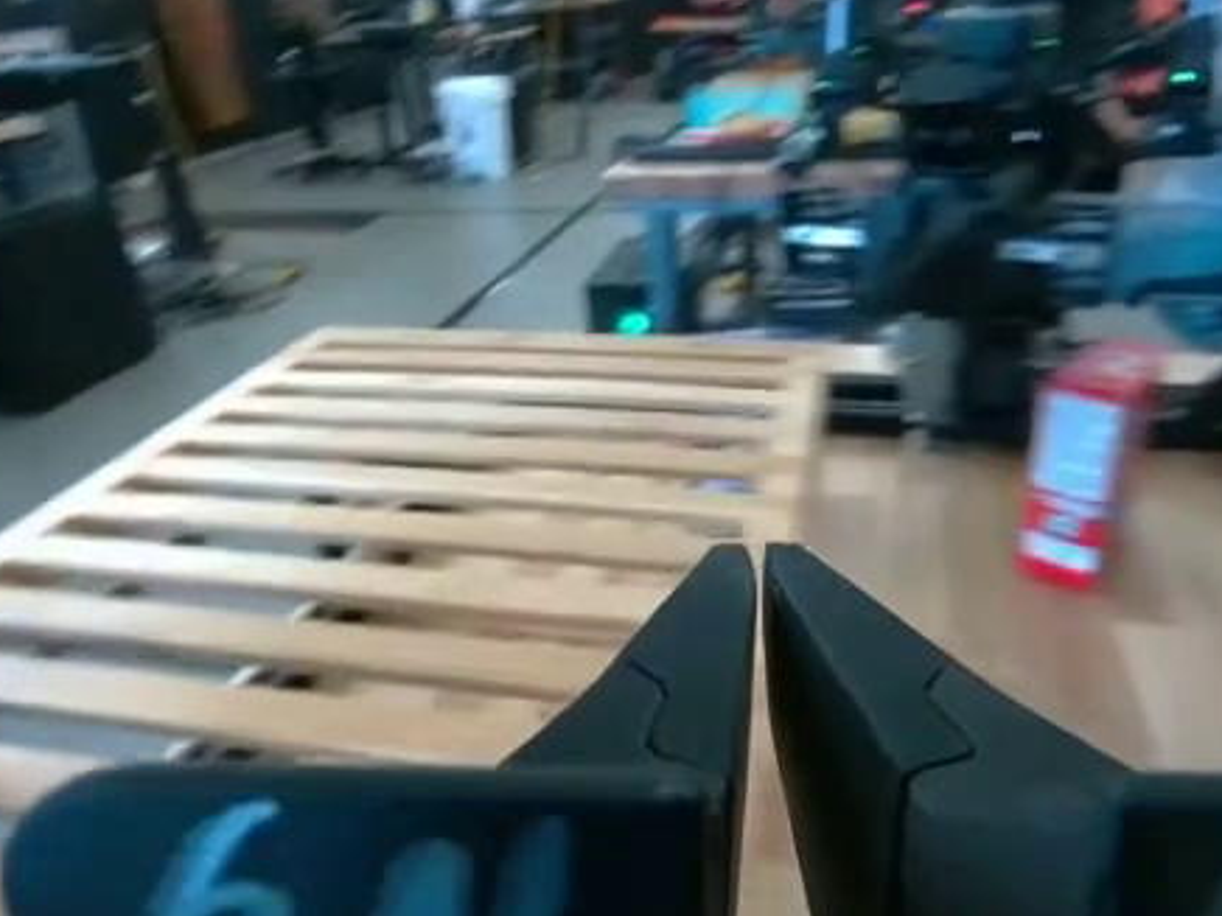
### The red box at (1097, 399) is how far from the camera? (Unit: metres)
0.462 m

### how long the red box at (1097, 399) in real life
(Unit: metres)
0.136 m

